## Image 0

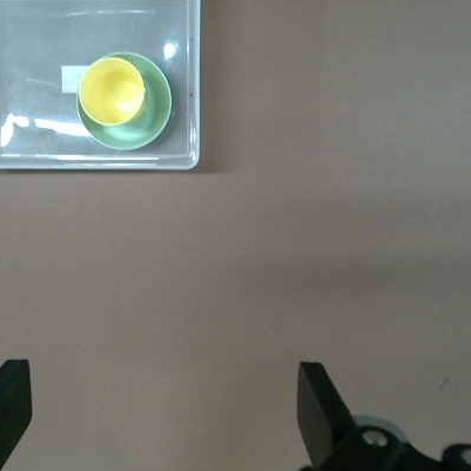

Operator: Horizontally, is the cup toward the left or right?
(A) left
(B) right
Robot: A
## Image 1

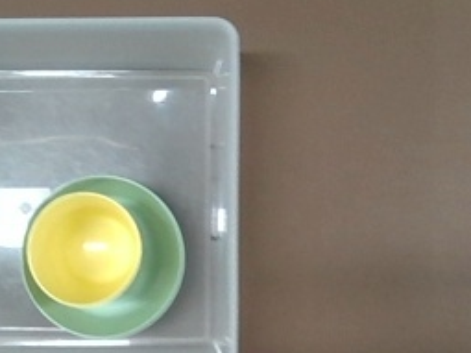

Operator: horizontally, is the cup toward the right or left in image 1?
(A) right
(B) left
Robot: B
